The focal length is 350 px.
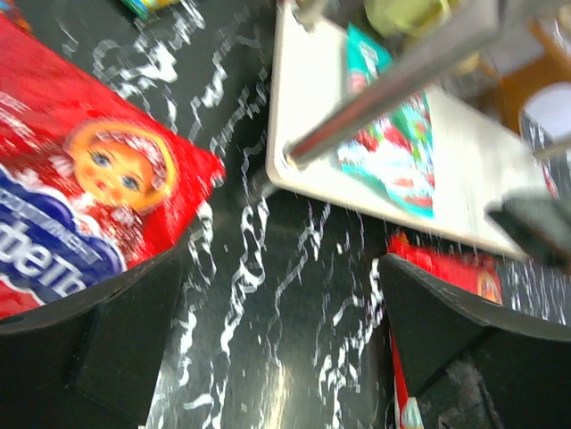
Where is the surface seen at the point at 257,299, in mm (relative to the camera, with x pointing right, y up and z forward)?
(-26, -74, 313)

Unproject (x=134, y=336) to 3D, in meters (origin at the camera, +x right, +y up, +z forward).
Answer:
(-0.044, -0.034, 0.099)

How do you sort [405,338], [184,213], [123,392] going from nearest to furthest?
[123,392] → [405,338] → [184,213]

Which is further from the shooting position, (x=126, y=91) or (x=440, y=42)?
(x=126, y=91)

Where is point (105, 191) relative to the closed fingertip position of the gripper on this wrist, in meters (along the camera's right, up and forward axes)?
(-0.112, 0.036, 0.068)

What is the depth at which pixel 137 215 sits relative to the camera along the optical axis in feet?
0.741

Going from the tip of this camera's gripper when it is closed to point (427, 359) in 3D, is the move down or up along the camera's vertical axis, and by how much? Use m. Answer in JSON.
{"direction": "down", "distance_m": 0.023}

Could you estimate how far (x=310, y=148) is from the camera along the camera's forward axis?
0.266 metres

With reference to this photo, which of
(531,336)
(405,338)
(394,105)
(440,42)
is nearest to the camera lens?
(531,336)

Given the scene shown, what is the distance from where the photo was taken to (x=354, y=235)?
1.299ft

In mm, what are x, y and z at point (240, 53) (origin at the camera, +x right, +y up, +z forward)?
(-51, 180, 380)

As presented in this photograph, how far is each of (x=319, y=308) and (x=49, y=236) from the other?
0.239 metres

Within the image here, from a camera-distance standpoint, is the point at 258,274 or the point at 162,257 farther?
the point at 258,274

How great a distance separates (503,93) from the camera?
66.3 cm

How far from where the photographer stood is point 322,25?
0.361 meters

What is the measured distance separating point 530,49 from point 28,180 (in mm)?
756

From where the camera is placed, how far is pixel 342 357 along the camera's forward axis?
344 mm

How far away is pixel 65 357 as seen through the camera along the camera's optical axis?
67mm

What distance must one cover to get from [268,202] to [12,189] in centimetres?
20.6

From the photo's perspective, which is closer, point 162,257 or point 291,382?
point 162,257

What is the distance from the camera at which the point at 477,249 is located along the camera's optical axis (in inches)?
19.64

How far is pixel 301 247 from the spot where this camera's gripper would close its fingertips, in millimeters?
205

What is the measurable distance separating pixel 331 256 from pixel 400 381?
144 mm

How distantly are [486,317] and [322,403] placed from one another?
28.1 centimetres

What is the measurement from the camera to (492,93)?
0.668 meters

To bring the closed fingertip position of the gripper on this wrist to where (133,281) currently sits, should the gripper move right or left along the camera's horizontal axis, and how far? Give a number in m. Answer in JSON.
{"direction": "left", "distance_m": 0.043}

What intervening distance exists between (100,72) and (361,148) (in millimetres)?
233
